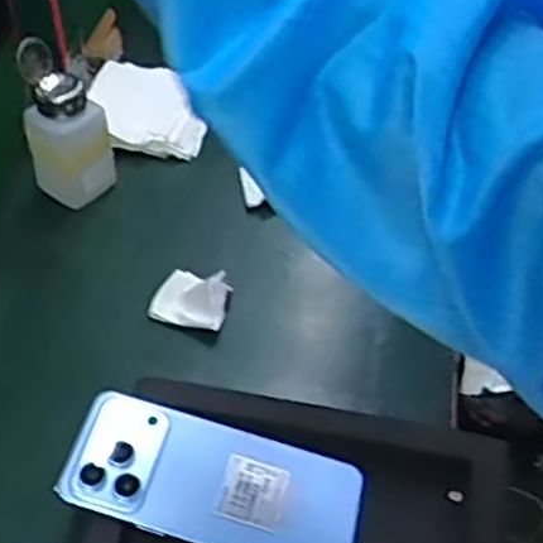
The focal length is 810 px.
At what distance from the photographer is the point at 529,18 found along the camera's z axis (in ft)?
0.896

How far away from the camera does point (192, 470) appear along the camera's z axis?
1.497 feet

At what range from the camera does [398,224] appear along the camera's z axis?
294 millimetres

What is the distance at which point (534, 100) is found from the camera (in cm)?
25.8

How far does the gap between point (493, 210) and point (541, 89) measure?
0.130 ft

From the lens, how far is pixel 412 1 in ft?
0.871

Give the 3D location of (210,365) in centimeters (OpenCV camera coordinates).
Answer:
(-4.2, 6.4, 55.1)

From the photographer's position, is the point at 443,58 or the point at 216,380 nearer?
the point at 443,58

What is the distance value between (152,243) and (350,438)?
1.004ft

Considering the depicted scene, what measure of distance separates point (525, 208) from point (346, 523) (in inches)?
9.99

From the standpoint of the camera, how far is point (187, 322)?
1.872 feet

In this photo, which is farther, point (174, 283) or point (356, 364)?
point (174, 283)

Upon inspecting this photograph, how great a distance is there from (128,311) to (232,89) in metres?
0.332

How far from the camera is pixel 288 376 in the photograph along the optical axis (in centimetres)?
54.5

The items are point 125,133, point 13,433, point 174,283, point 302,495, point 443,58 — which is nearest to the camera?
point 443,58

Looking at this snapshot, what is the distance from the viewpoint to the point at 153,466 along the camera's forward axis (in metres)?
0.451

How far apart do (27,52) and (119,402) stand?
0.926 feet

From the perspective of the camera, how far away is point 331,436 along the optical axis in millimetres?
481

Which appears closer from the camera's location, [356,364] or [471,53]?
[471,53]

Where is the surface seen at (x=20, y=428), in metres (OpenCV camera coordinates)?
(-0.167, 0.105, 0.528)

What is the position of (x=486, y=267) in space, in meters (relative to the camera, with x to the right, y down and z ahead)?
(0.068, -0.001, 0.268)

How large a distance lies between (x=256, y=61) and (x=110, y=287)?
0.347 metres

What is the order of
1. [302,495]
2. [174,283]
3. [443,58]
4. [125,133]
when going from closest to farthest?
[443,58] → [302,495] → [174,283] → [125,133]
